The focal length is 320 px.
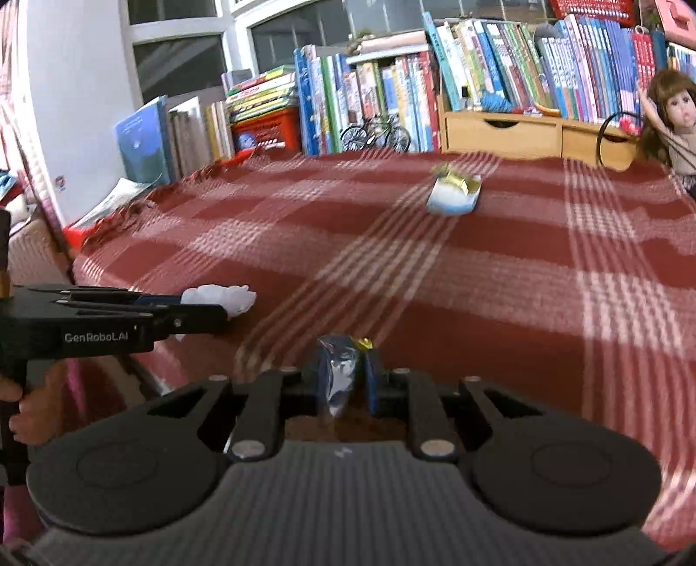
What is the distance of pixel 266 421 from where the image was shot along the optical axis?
65 millimetres

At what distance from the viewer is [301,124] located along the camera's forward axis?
2.538 feet

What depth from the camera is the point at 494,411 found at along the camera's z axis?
2.59 inches

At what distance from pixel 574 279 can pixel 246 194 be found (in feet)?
1.615

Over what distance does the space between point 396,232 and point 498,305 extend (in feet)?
0.465

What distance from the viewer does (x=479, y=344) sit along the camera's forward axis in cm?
17.1

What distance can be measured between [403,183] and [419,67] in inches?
14.22

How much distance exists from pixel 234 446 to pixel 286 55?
1.274 m

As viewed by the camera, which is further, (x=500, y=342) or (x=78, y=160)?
(x=78, y=160)

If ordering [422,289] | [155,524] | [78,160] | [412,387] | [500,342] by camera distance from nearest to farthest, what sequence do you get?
[155,524] < [412,387] < [500,342] < [422,289] < [78,160]

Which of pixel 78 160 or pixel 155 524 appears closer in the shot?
pixel 155 524

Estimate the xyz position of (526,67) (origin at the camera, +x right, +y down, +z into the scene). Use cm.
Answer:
(38.3, -43.9, 49.3)

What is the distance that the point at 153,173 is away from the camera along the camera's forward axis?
2.165 ft

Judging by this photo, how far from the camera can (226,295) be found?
20.6 cm

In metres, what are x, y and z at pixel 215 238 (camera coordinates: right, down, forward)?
(-0.158, -0.048, 0.376)

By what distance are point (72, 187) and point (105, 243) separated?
387mm

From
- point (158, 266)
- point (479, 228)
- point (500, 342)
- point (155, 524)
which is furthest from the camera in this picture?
point (158, 266)

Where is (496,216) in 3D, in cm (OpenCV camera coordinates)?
(16.1, -6.4, 31.0)

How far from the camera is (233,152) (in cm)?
84.8

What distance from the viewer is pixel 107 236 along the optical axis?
18.14 inches

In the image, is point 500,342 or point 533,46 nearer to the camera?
point 500,342

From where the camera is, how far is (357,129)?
0.724 m

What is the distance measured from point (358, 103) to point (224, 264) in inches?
22.94
